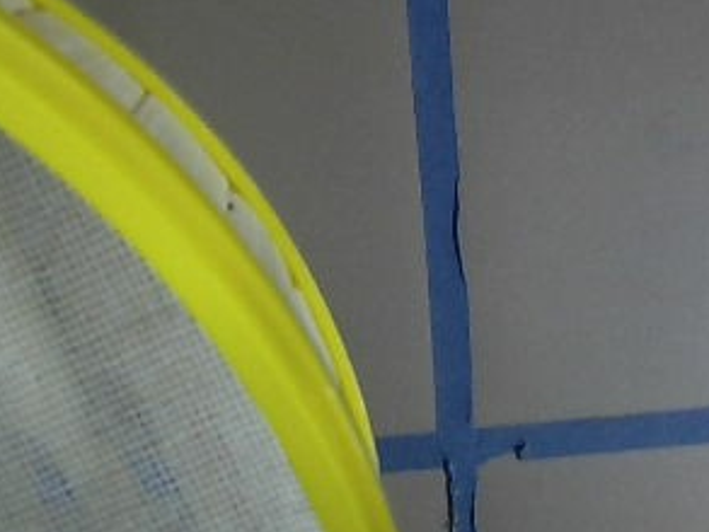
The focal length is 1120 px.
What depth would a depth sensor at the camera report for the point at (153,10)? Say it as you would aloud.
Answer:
Twenty-six centimetres.
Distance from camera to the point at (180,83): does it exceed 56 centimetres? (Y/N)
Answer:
N.
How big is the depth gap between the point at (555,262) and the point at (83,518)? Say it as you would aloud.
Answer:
Ten centimetres.
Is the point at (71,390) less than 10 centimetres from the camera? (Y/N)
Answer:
N.
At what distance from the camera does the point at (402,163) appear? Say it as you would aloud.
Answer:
Twenty-seven centimetres.
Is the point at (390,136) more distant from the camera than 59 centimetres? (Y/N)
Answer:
N.
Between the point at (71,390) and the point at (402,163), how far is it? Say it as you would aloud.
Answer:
Twelve centimetres.
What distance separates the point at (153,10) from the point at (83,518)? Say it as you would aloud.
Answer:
Thirteen centimetres.
